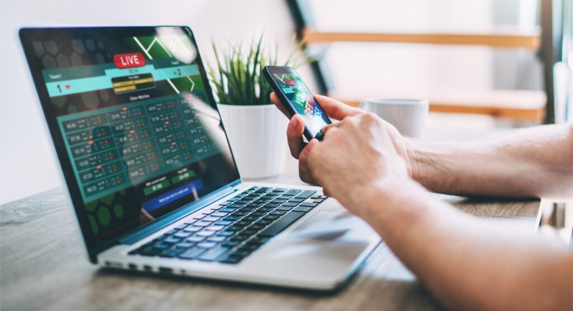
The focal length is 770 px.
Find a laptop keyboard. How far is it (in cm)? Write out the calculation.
Location: (234, 226)
Edge pixels: (129, 254), (322, 195)
Size in the image = sqrt((322 - 129)^2 + (254 - 195)^2) = 202 px
Physical size: about 21.3 cm
Distance from the camera = focal length * physical size / size in the image = 770 * 21.3 / 202 = 81.2 cm
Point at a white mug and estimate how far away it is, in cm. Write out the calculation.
Location: (400, 113)
Edge pixels: (360, 102), (425, 120)
Size in the image = sqrt((425 - 360)^2 + (120 - 102)^2) = 67 px
Physical size: about 10.2 cm
Distance from the camera = focal length * physical size / size in the image = 770 * 10.2 / 67 = 117.2 cm
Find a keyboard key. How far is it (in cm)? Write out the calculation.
Location: (281, 224)
Edge pixels: (261, 236), (303, 212)
Size in the image = sqrt((303 - 261)^2 + (236 - 212)^2) = 48 px
Physical size: about 5.2 cm
Distance from the camera = focal length * physical size / size in the image = 770 * 5.2 / 48 = 83.4 cm
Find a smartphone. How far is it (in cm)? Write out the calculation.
Location: (297, 99)
Edge pixels: (271, 66), (324, 135)
Size in the image = sqrt((324 - 271)^2 + (135 - 66)^2) = 87 px
Physical size: about 10.5 cm
Distance from the camera = focal length * physical size / size in the image = 770 * 10.5 / 87 = 92.9 cm
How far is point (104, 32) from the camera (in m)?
0.862
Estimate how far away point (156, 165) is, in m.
0.878
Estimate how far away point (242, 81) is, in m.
1.102
